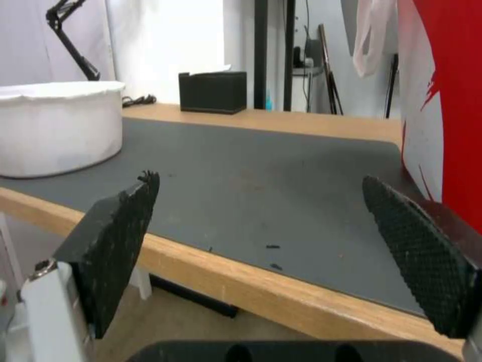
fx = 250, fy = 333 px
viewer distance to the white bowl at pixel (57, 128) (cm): 35.6
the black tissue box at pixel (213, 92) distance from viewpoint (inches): 30.7
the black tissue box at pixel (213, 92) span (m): 0.226
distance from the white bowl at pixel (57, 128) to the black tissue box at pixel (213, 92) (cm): 48.7
